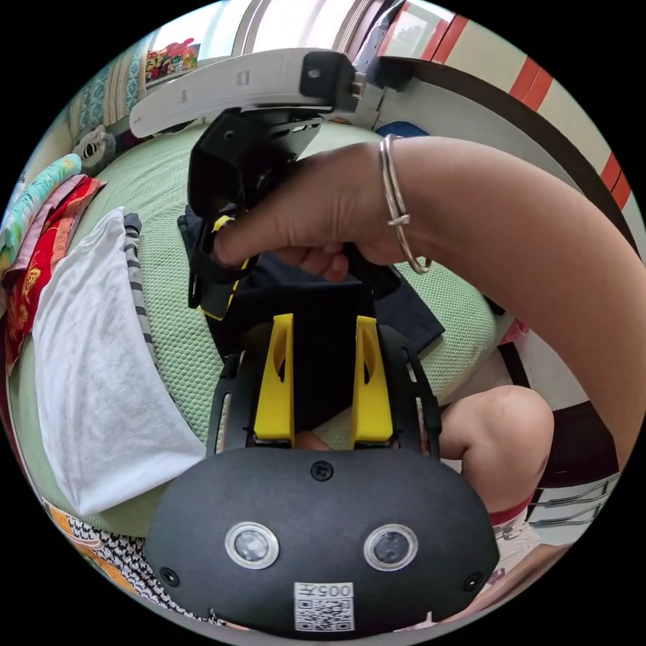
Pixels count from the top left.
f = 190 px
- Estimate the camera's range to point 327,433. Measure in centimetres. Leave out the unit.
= 17.7
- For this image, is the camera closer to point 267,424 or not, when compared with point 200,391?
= Yes
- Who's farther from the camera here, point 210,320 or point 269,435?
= point 210,320
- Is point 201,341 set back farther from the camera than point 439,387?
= No
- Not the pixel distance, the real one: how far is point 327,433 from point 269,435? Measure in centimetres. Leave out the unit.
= 13.7
